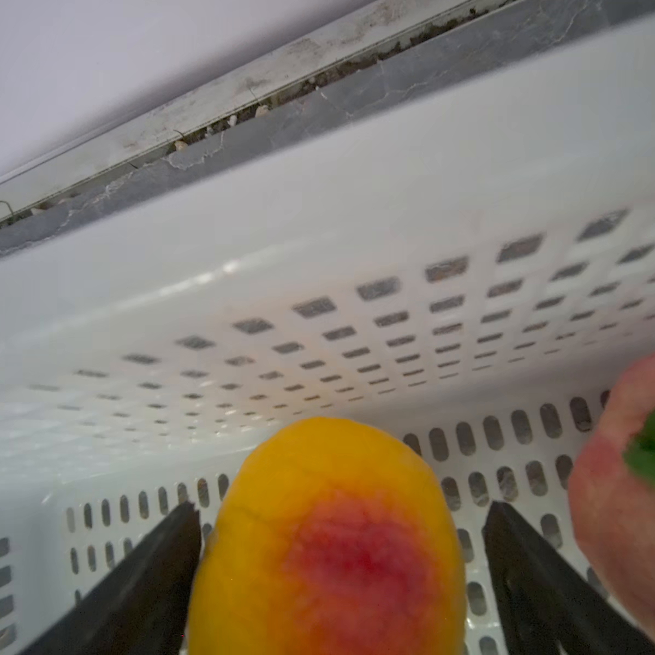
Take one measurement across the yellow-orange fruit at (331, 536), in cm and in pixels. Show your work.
Physical span ≈ 6.0 cm
Edge pixels: (209, 536), (456, 536)
Span in pixels = 456 - 209 = 247 px
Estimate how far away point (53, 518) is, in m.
0.161
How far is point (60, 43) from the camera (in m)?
0.133
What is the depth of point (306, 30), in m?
0.150
